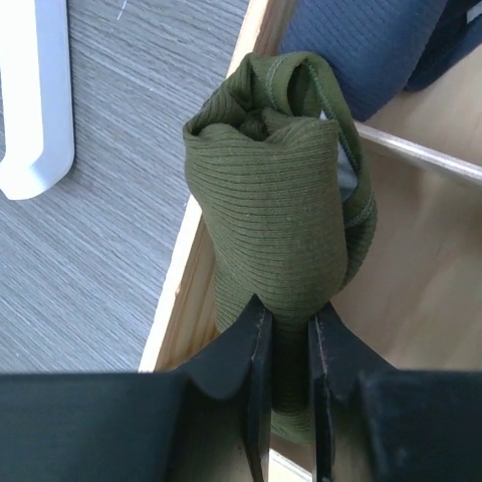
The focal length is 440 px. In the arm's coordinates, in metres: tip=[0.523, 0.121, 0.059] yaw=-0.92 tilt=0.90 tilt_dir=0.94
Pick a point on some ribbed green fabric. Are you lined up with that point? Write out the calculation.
Ribbed green fabric: at (289, 235)
Spot straight below the gripper: (320, 286)
Error right in the image: about 0.015 m, ignoring height (the point only appears left of the landing spot because of the viewpoint)
Error up in the image: about 0.021 m
Image right, in the arm's axes = (cos(yaw), sin(yaw)) = (cos(-0.92), sin(-0.92)) = (0.606, -0.796)
Image up, in the arm's axes = (-sin(yaw), cos(yaw)) = (0.796, 0.606)
Move = error right * image right + error up * image up = 0.015 * (0.606, -0.796) + 0.021 * (0.796, 0.606) = (0.026, 0.001) m
Goal = tip + move = (0.523, 0.121) + (0.026, 0.001) = (0.549, 0.122) m
Length of the move = sqrt(0.026^2 + 0.001^2) = 0.026 m
Lined up (within 0.02 m)? 0.026 >= 0.02, so no
